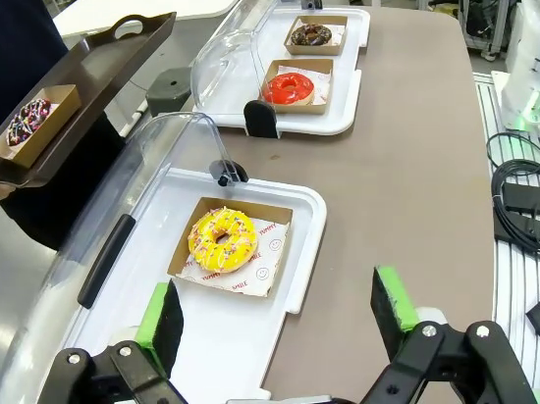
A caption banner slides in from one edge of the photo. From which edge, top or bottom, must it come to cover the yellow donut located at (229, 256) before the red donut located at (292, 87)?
bottom
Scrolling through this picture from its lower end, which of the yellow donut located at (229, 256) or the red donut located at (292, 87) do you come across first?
the yellow donut
